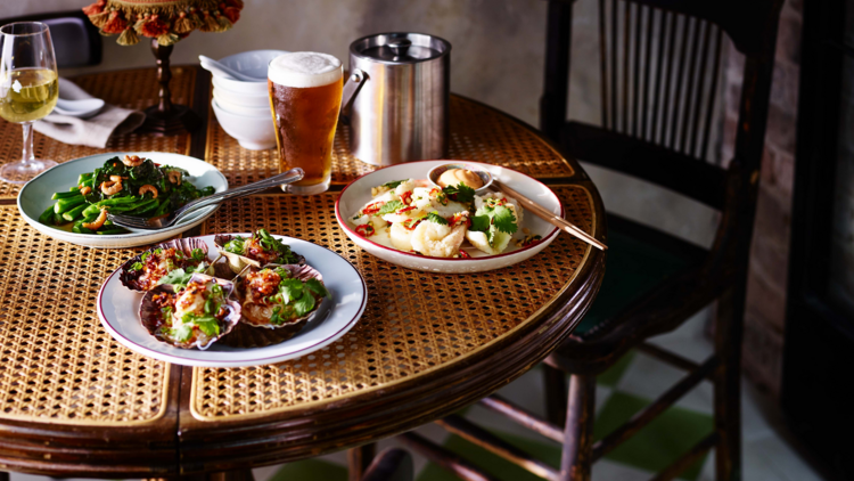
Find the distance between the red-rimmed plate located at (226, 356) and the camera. approx. 102 centimeters
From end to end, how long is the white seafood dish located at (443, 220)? approx. 24 centimeters
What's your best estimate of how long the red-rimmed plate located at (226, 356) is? approx. 25 centimeters
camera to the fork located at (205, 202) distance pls approx. 125 centimeters
